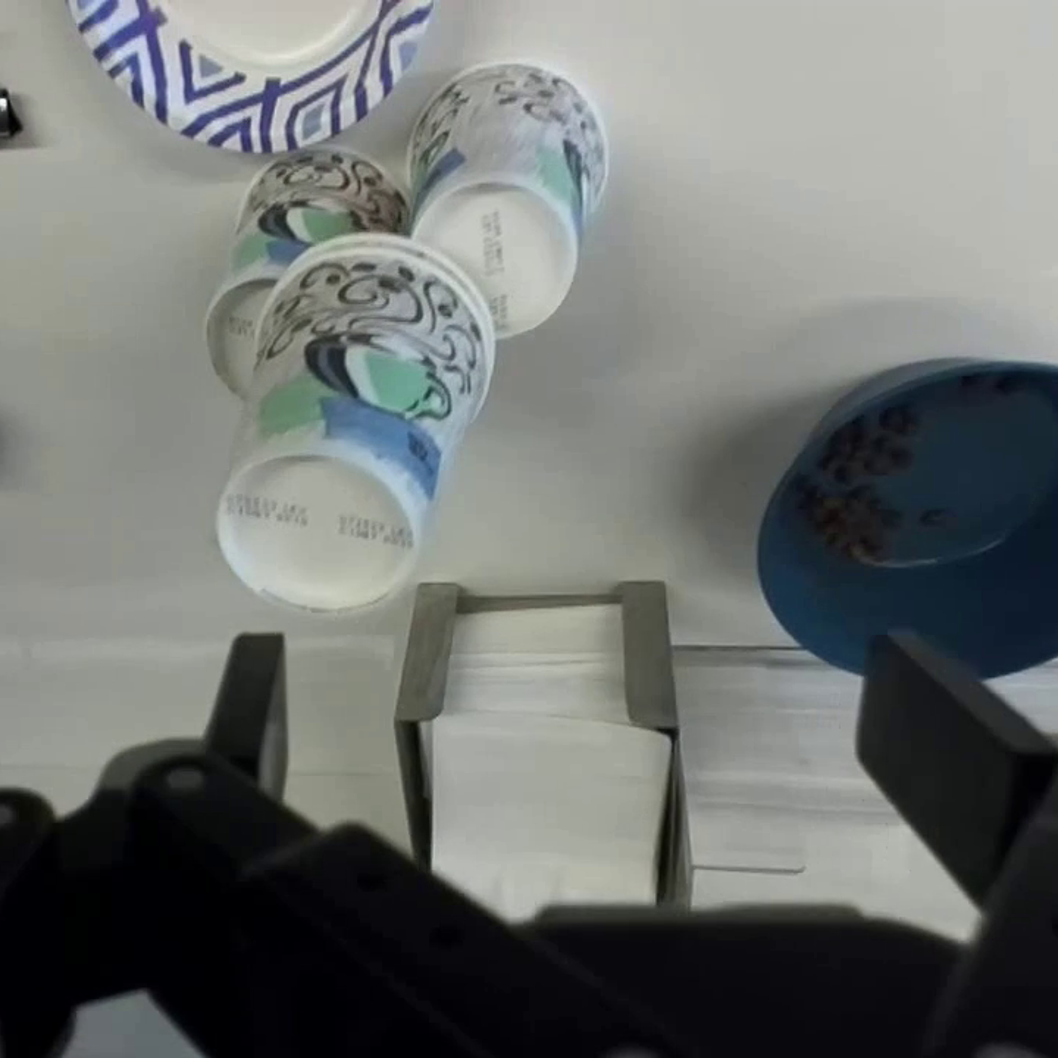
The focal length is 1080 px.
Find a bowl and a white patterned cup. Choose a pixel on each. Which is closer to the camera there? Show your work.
Bowl: at (974, 519), depth ≈ 54.7 cm
White patterned cup: at (366, 391), depth ≈ 32.3 cm
Depths: 32.3 < 54.7
Answer: white patterned cup
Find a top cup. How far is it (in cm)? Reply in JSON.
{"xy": [510, 134], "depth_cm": 39.6}
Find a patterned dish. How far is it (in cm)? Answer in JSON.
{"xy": [256, 105], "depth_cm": 45.6}
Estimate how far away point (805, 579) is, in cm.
54.3
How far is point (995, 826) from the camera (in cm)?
12.8
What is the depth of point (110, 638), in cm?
68.7
